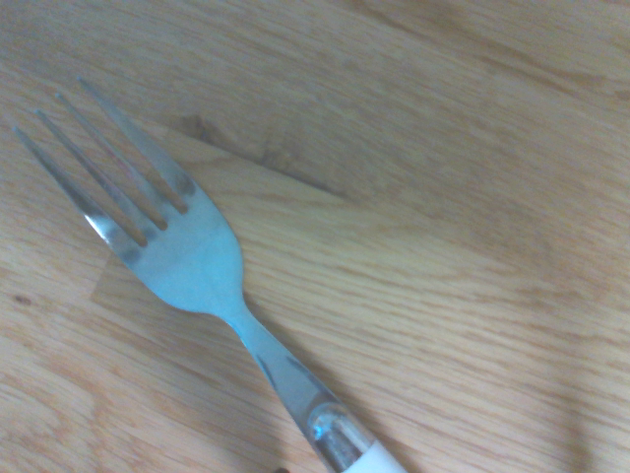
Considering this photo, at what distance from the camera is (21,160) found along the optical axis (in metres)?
0.16

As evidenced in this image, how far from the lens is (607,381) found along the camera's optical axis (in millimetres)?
150

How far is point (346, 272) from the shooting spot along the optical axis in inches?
6.05

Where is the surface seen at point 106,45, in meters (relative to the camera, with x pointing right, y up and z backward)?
(-0.056, 0.049, -0.161)

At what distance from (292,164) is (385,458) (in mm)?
76

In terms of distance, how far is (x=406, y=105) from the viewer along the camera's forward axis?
6.25 inches

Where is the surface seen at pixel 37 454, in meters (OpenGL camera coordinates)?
(-0.068, -0.055, -0.148)

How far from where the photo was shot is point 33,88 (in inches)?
6.28

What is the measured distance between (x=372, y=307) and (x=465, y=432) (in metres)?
0.04

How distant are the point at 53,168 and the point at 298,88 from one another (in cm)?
6.7

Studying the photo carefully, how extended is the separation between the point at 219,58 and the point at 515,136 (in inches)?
3.20

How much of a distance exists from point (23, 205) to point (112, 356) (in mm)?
46

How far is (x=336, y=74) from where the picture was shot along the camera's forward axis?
0.16m

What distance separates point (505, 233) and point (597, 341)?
3.5 cm

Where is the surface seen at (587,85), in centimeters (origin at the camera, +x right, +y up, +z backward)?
(7.2, 3.9, -16.0)

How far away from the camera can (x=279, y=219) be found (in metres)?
0.15

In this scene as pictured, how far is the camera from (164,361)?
0.494 feet

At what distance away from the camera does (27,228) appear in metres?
0.15
